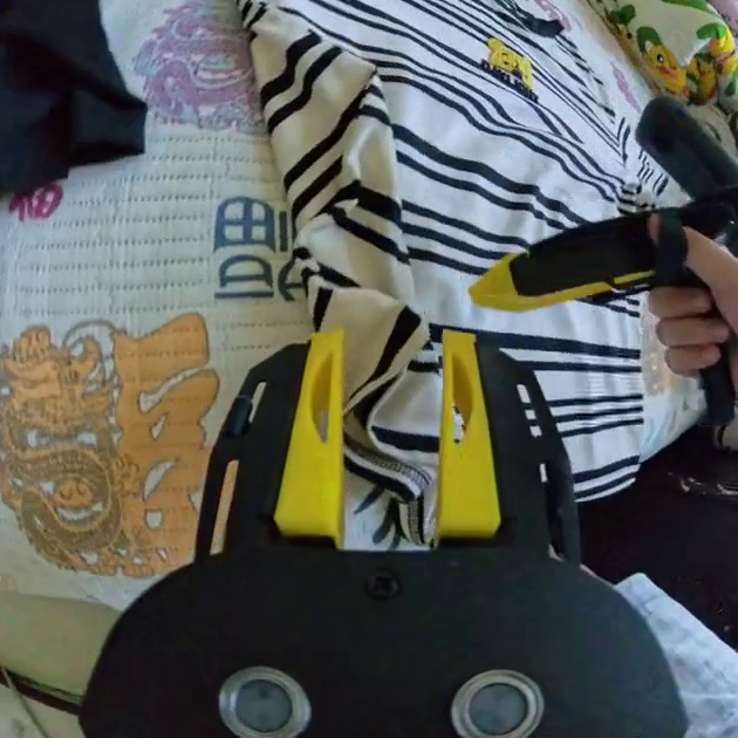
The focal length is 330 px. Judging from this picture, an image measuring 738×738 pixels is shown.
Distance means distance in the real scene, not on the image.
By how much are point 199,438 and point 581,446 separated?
0.39 m

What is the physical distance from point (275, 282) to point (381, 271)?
7.1 centimetres

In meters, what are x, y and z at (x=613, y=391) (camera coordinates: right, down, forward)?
(0.321, 0.040, 0.360)

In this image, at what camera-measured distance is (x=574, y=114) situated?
0.32 m

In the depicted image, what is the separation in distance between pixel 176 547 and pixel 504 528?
0.23 meters

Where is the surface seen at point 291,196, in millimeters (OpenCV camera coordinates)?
(-55, -116, 200)

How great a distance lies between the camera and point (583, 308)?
0.33m

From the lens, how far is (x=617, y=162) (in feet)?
1.20

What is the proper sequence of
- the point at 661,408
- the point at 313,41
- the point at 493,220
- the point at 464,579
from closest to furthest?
the point at 464,579 → the point at 313,41 → the point at 493,220 → the point at 661,408

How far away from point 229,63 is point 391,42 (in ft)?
0.53

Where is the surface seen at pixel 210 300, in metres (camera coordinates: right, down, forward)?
(-0.103, -0.042, 0.194)

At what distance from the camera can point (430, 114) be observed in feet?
0.77

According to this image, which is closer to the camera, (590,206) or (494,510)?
(494,510)

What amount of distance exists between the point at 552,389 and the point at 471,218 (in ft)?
0.63

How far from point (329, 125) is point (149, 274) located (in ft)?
0.53

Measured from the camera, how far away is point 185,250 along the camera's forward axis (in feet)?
0.61

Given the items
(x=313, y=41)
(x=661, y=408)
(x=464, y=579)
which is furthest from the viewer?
(x=661, y=408)

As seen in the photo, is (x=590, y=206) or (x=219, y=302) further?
(x=590, y=206)

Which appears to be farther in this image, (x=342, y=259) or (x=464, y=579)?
(x=342, y=259)

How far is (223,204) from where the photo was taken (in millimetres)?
190

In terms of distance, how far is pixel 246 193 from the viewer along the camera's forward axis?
0.19 meters

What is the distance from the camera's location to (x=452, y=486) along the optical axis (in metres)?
0.07

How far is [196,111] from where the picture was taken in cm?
17.1
